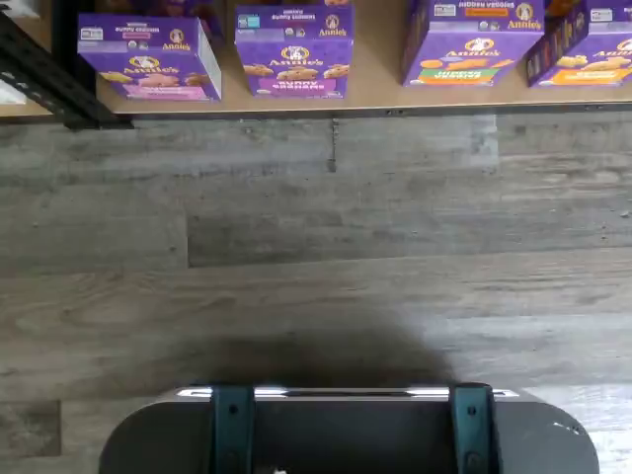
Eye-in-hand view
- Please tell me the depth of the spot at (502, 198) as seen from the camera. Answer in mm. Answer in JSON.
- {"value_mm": 954}
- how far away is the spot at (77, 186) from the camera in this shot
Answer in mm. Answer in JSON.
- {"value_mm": 949}
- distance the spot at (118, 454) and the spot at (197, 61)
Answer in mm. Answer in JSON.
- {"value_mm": 447}
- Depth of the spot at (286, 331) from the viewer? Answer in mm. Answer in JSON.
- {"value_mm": 931}
